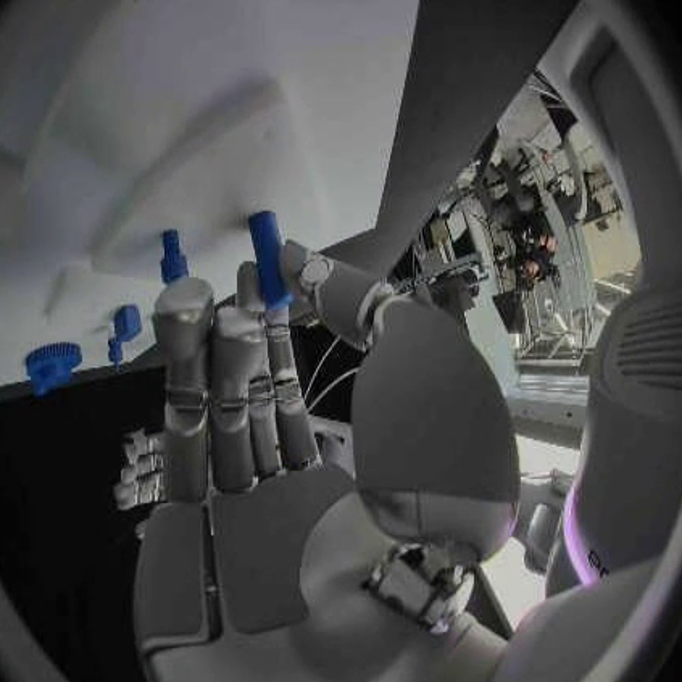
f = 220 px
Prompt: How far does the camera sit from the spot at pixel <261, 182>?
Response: 8.6 cm.

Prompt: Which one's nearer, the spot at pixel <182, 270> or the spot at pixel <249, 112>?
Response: The spot at pixel <249, 112>.

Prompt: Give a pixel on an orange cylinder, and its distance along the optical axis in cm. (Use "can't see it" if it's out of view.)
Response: can't see it

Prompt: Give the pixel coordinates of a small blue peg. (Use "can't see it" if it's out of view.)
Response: <268, 257>

